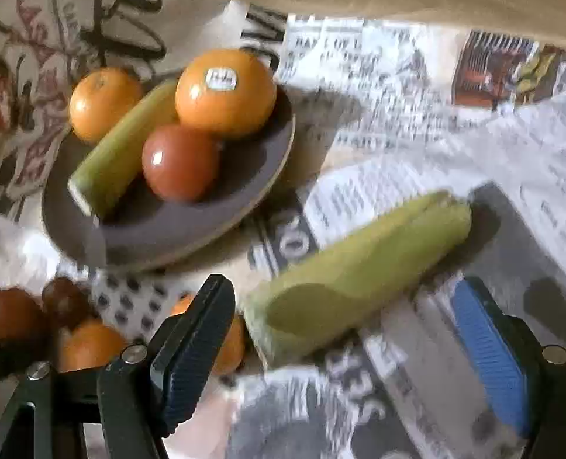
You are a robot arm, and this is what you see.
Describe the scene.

A gripper's dark fingers reach in from the bottom over a patterned surface. A long green object lies near the middle, with a dark plate holding orange, reddish and green items at the upper left. More orange and reddish-brown round items sit at the lower left.

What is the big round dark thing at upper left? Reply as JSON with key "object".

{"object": "plate"}

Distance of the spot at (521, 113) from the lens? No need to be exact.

229 millimetres.

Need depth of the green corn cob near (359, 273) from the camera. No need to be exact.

143 millimetres.

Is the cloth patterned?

Yes, the cloth has a pattern on it.

